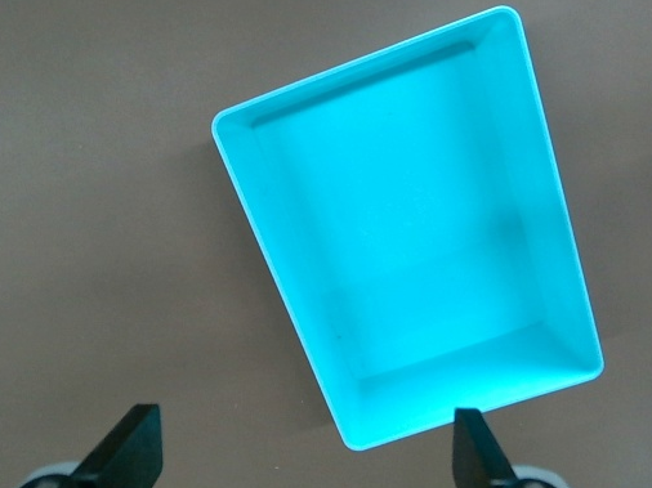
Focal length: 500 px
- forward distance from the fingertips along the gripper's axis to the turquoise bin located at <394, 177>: 33 centimeters
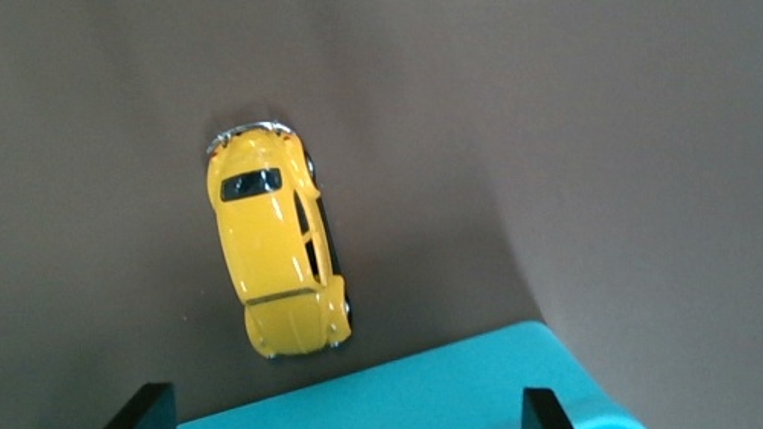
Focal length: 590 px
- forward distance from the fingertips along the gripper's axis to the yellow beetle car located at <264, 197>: 8 centimeters
